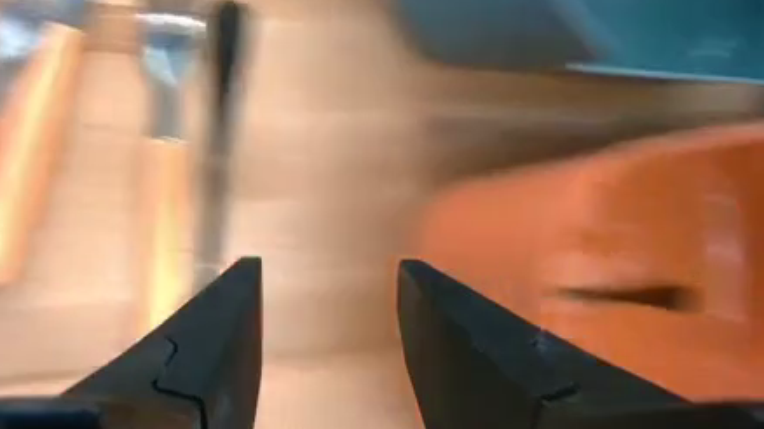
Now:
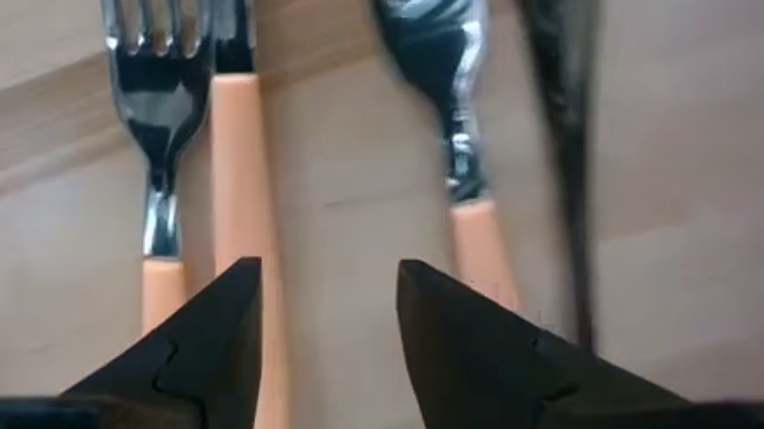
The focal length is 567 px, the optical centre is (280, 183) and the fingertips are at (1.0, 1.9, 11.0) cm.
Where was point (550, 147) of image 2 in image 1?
[212, 127]
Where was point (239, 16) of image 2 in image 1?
[78, 7]
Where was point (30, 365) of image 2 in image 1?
out of view
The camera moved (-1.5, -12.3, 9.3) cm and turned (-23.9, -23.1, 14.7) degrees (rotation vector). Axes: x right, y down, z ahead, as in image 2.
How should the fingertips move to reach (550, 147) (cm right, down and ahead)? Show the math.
Match in image 1: (212, 127)
Lens distortion: small
Without the rotation = (212, 127) rotated by (23.9, 23.1, -14.7) degrees = (404, -154)
Disparity in y = -154 − 147 = -301 px
Pixels from centre = -154 − 183 = -337 px
Depth = (focal length × move down − pixels from centre × move ahead) ÷ disparity = (567 × (-12.3) − (-337) × 9.3) ÷ (-301) = (-6974.1 − (-3134.1)) ÷ (-301) = -3840 ÷ (-301) = 12.8 cm
Right of the camera = (x − centre x) × depth ÷ focal length = (550 − 280) × 12.8 ÷ 567 = 6.1 cm
Down from the camera = (y − centre y) × depth ÷ focal length = (147 − 183) × 12.8 ÷ 567 = -0.8 cm
From the fingertips = (right, down, depth) − fingertips = (6.1, -0.8, 12.8) − (1.0, 1.9, 11.0) = (5.1, -2.7, 1.8) cm
Would the fingertips close on that exact spot? no
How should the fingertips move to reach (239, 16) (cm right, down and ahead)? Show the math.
Match in image 1: (78, 7)
Lens distortion: small
Without the rotation = (78, 7) rotated by (23.9, 23.1, -14.7) degrees = (221, -239)
Disparity in y = -239 − 16 = -255 px
Pixels from centre = -239 − 183 = -422 px
Depth = (focal length × move down − pixels from centre × move ahead) ÷ disparity = (567 × (-12.3) − (-422) × 9.3) ÷ (-255) = (-6974.1 − (-3924.6)) ÷ (-255) = -3049.5 ÷ (-255) = 12.0 cm
Right of the camera = (x − centre x) × depth ÷ focal length = (239 − 280) × 12.0 ÷ 567 = -0.9 cm
Down from the camera = (y − centre y) × depth ÷ focal length = (16 − 183) × 12.0 ÷ 567 = -3.5 cm
From the fingertips = (right, down, depth) − fingertips = (-0.9, -3.5, 12.0) − (1.0, 1.9, 11.0) = (-1.9, -5.4, 1.0) cm
Would the fingertips close on that exact spot? no
